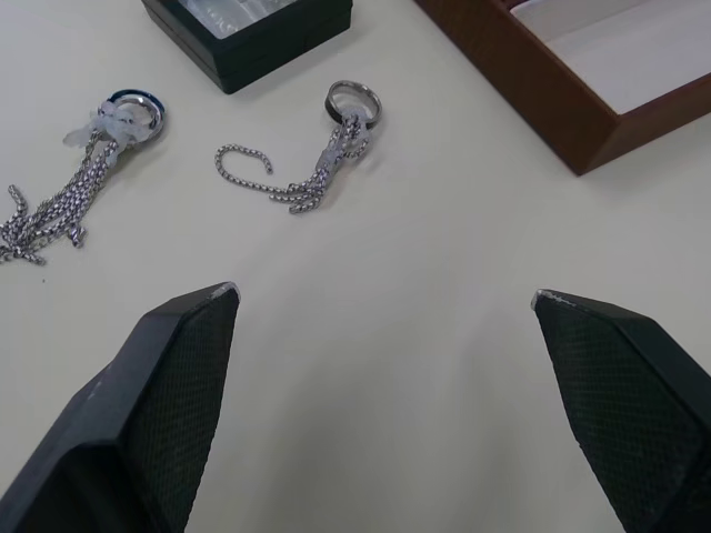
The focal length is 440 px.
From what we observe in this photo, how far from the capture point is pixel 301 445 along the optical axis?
105 millimetres

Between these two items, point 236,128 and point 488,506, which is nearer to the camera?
point 488,506

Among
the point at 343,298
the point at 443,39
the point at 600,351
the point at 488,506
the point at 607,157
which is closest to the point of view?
the point at 600,351

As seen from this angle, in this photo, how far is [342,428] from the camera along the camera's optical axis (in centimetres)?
11.3

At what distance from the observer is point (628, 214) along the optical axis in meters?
0.155

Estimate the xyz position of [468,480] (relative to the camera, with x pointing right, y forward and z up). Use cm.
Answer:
(2.8, 10.8, -5.4)

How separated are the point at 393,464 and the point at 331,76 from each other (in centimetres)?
14.8

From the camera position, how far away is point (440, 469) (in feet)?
0.363

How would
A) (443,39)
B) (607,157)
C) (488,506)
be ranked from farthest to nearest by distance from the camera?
1. (443,39)
2. (607,157)
3. (488,506)

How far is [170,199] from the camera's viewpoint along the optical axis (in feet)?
0.502

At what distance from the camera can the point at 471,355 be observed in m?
0.126

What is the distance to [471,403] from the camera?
0.119 metres

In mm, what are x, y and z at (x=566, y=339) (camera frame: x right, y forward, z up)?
(44, 89, -15)

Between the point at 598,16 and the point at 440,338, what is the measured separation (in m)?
0.166

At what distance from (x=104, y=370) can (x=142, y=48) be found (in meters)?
0.172

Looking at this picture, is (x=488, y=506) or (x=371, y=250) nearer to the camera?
(x=488, y=506)

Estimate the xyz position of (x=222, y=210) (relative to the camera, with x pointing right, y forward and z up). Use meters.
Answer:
(-0.046, 0.151, 0.019)

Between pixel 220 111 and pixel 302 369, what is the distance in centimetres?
11.0

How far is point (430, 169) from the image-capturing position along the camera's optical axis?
0.161m

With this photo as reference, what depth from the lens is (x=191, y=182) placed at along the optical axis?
15.6 centimetres

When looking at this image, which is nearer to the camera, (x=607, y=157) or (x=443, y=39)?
(x=607, y=157)

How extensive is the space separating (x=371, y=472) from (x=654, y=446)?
2.58 inches

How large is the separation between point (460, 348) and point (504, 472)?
35 mm
